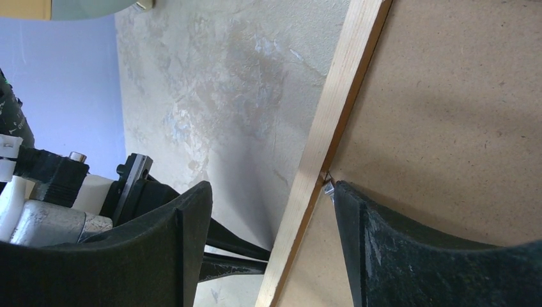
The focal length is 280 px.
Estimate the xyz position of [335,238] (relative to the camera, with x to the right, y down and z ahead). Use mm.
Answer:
(35, 48, 165)

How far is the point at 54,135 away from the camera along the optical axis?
1.543 ft

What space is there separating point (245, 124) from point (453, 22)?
15.5 centimetres

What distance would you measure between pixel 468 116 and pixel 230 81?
0.573ft

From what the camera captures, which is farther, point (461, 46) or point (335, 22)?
point (335, 22)

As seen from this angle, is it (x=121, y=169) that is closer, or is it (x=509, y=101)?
(x=509, y=101)

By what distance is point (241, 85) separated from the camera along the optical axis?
21.9cm

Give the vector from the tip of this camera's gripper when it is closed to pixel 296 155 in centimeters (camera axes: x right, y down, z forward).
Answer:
(1.5, -1.7, 3.9)

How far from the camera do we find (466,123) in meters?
0.103

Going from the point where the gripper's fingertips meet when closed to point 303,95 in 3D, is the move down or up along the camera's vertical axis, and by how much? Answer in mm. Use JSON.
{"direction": "up", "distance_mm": 54}

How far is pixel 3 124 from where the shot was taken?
0.138 metres

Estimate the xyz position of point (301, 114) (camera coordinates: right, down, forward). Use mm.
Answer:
(16, -28, 177)

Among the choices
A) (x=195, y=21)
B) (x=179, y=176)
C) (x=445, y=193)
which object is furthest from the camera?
(x=179, y=176)

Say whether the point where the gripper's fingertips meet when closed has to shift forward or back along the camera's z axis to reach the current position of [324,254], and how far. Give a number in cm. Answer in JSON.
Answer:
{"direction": "forward", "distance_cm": 2.5}

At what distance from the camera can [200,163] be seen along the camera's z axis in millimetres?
300

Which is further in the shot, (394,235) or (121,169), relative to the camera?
(121,169)

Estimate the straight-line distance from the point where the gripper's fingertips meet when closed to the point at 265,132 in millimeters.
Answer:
67

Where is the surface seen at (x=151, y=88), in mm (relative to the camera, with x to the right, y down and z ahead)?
(-166, -93, 367)

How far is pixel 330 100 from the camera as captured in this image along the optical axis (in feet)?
0.450

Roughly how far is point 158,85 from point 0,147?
22.6 cm

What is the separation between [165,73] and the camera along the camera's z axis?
32.3cm

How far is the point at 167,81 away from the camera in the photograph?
0.323m

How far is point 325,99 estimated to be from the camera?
0.139 metres

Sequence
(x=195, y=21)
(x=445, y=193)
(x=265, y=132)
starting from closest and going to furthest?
(x=445, y=193) < (x=265, y=132) < (x=195, y=21)

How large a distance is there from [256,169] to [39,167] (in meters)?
0.136

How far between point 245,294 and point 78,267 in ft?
0.854

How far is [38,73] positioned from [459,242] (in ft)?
1.844
